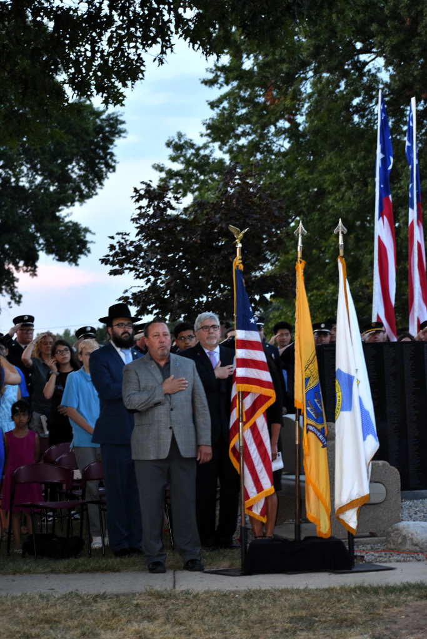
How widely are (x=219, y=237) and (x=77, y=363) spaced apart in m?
4.48

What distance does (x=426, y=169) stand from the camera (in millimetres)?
25609

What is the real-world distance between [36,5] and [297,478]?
23.8 ft

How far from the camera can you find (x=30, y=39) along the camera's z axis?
39.2ft

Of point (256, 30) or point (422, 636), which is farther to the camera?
point (256, 30)

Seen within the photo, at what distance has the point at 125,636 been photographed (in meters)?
5.90

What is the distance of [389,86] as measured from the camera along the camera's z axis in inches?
1053

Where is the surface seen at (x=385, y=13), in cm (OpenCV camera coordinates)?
(425, -758, 2361)

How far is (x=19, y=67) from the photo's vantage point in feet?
40.7

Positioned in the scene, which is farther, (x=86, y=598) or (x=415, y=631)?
(x=86, y=598)

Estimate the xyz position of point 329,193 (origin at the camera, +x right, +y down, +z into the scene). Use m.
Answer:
(3.55, -3.85, 29.16)

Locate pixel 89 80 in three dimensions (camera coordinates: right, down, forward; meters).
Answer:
(-1.58, -3.06, 12.18)

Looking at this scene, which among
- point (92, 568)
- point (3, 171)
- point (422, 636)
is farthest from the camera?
point (3, 171)

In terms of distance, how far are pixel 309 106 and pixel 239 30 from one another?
15170 mm

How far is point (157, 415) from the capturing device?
823 cm

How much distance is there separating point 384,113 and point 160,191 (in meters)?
4.30

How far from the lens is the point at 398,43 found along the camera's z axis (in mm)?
25094

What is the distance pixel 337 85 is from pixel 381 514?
19990 mm

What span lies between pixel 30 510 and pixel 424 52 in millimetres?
19103

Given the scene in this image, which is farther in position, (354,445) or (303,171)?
(303,171)

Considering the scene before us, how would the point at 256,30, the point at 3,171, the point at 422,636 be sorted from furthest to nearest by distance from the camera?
the point at 3,171 → the point at 256,30 → the point at 422,636

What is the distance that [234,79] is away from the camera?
30281 millimetres

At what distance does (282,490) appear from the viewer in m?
11.1
